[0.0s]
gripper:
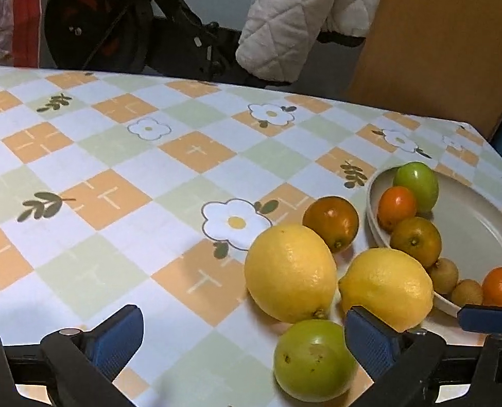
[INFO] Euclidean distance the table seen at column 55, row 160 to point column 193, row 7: 1201mm
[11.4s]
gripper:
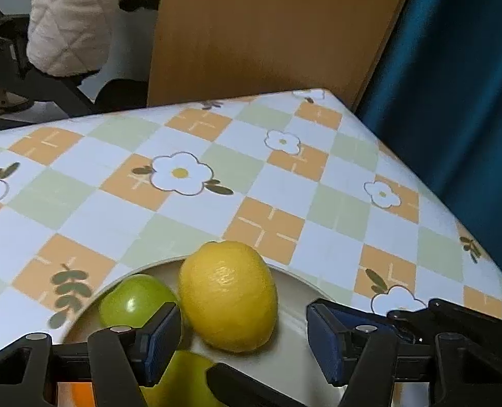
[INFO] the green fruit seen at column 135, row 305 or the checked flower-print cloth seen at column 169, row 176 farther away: the checked flower-print cloth
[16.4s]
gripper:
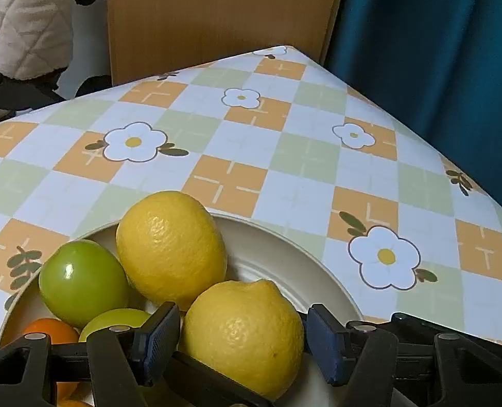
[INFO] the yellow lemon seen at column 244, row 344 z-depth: 134mm
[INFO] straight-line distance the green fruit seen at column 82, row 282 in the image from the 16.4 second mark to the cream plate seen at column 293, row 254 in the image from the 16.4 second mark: 117mm
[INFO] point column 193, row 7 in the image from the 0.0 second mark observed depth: 1289mm
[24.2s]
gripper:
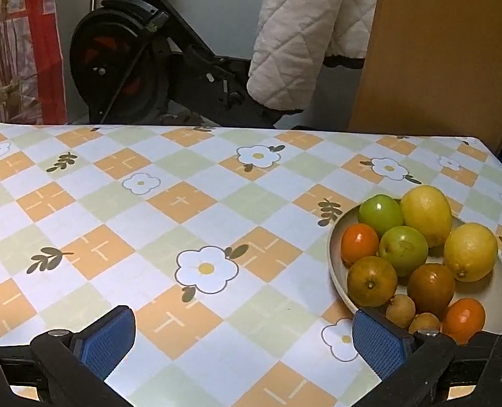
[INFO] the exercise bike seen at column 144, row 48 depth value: 1138mm
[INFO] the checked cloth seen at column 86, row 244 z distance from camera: 347mm
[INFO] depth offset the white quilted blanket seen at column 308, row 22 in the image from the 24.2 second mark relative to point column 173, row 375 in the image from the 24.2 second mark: 511mm
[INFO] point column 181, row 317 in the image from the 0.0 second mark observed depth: 226mm
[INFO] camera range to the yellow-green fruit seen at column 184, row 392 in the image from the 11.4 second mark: 157mm
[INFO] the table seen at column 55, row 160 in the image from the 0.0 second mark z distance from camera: 308mm
